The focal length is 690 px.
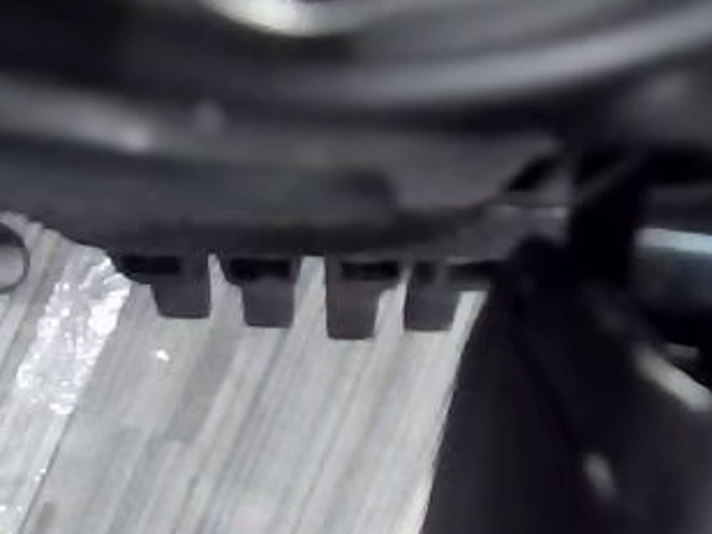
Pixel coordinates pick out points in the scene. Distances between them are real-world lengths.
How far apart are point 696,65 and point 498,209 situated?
20 mm

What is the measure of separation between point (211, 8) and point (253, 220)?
2.4 centimetres

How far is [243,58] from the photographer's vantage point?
4.6 centimetres

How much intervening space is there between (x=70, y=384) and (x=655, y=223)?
62.1cm

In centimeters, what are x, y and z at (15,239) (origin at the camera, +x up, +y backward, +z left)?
(2.1, -53.9, 27.1)

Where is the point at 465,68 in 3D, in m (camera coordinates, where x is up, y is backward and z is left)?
(0.012, -0.045, -0.007)

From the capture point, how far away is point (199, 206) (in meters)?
0.06

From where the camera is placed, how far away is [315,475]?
0.70 m

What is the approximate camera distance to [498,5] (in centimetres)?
4.4

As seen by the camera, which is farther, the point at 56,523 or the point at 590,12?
the point at 56,523

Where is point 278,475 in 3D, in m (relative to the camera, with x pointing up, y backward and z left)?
(-0.214, -0.686, 0.079)

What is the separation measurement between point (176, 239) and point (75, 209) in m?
0.01

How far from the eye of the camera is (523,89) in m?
0.05

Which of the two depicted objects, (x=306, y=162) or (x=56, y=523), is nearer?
(x=306, y=162)

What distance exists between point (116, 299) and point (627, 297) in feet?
1.97

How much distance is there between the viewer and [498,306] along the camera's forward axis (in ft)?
0.21

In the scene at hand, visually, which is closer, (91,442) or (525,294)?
(525,294)

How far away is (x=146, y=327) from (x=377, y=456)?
28.1 centimetres

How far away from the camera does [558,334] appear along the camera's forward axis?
5.5cm

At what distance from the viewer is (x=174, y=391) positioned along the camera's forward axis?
634mm

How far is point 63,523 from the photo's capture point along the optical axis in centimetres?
60.7
